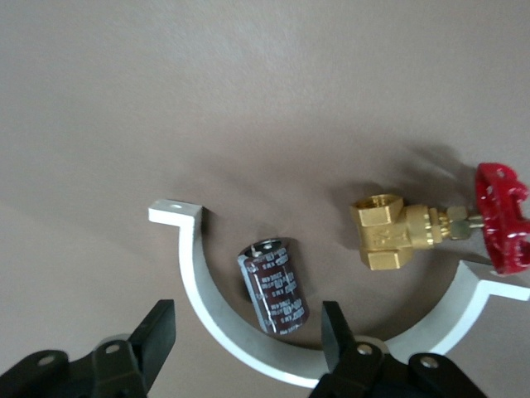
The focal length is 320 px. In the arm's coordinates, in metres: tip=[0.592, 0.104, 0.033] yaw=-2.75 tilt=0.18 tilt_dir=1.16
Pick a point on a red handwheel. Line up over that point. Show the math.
Red handwheel: at (494, 217)
Where the gripper would land: (252, 310)
Gap right in the picture ≈ 0.111 m
Gap up in the picture ≈ 0.057 m
Picture right, in the arm's axes = (cos(yaw), sin(yaw)) = (cos(-2.75), sin(-2.75)) = (-0.924, -0.382)
Picture up, in the arm's axes = (-sin(yaw), cos(yaw)) = (0.382, -0.924)
Move = gap right * picture right + gap up * picture up = 0.111 * (-0.924, -0.382) + 0.057 * (0.382, -0.924) = (-0.081, -0.095) m
New position = tip + move = (0.592, 0.104) + (-0.081, -0.095) = (0.511, 0.009) m
Distance to move = sqrt((-0.081)^2 + (-0.095)^2) = 0.125 m
Lined up already (within 0.02 m)? 0.125 >= 0.02, so no
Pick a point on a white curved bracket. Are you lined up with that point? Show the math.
White curved bracket: at (207, 314)
Where the gripper would land: (252, 310)
Gap right in the picture ≈ -0.027 m
Gap up in the picture ≈ -0.006 m
Picture right, in the arm's axes = (cos(yaw), sin(yaw)) = (cos(-2.75), sin(-2.75)) = (-0.924, -0.382)
Picture up, in the arm's axes = (-sin(yaw), cos(yaw)) = (0.382, -0.924)
Move = gap right * picture right + gap up * picture up = -0.027 * (-0.924, -0.382) + (-0.006) * (0.382, -0.924) = (0.023, 0.016) m
New position = tip + move = (0.592, 0.104) + (0.023, 0.016) = (0.615, 0.120) m
Distance to move = sqrt(0.023^2 + 0.016^2) = 0.028 m
Lined up (within 0.02 m)? 0.028 >= 0.02, so no
